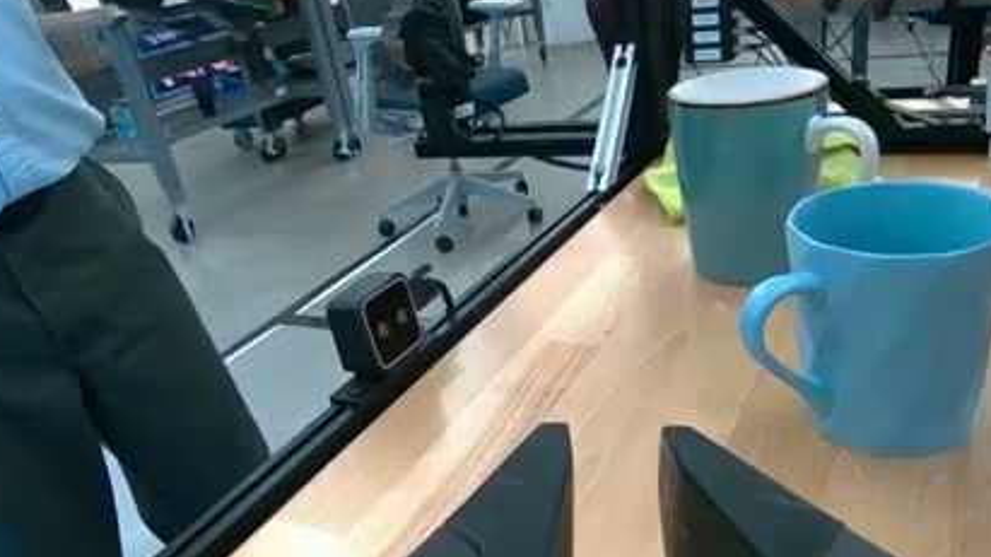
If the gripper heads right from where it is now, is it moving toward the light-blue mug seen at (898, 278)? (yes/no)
yes
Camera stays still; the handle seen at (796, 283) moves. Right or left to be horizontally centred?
left
